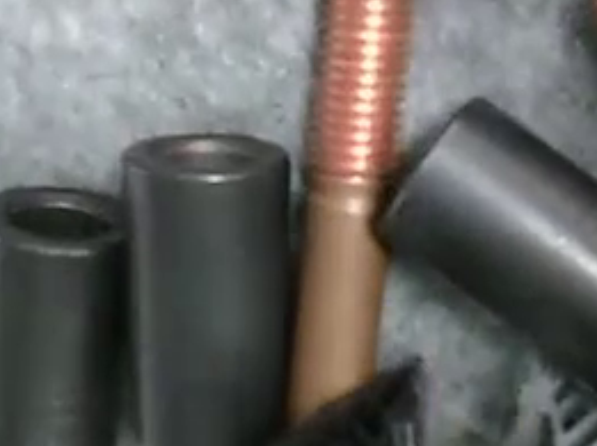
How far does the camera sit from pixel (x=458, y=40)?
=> approx. 110 millimeters
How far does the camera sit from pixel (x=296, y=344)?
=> approx. 118 millimeters
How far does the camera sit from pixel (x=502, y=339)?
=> approx. 118 millimeters
